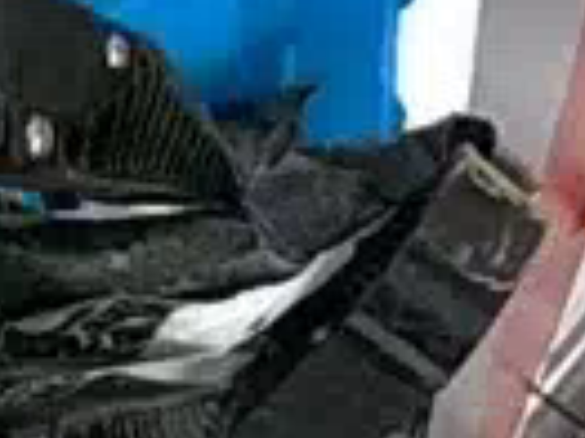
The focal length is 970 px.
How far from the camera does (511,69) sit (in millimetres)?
3072

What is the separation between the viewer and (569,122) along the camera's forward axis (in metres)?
3.807

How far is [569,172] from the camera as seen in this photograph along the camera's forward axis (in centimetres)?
419.9

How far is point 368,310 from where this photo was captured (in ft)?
0.650

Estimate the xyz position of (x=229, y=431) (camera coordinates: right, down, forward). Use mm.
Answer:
(-13, 46, 214)

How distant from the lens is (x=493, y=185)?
7.78 inches

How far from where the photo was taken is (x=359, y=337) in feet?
0.655

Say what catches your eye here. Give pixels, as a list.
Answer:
- crumpled packet [96,310]

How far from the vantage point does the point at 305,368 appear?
0.677 ft

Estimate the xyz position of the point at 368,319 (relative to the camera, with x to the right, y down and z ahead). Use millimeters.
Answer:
(16, 20, 197)

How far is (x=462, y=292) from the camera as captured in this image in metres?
0.195
